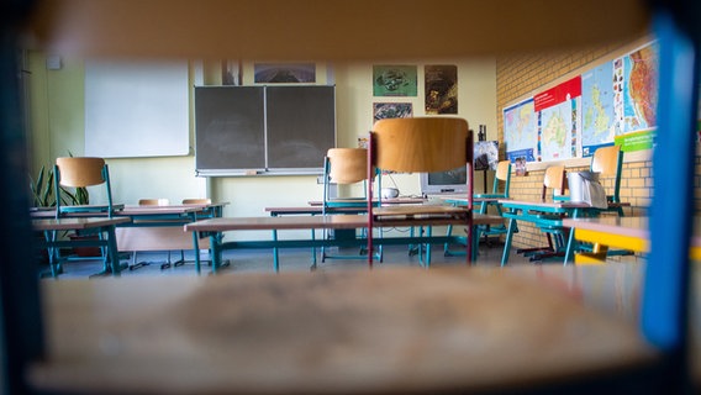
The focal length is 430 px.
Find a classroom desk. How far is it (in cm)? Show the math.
Location: (314, 224)
Endpoints: (188, 231), (501, 219)
Apparent size = sqrt((501 - 188)^2 + (231 - 219)^2) = 313 px
Actual size: about 128.0 cm
Distance from the camera = focal length * actual size / apparent size = 430 * 128.0 / 313 = 175.8 cm
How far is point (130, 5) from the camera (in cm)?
75.8
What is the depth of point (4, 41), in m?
0.722
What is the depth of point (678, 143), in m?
0.728
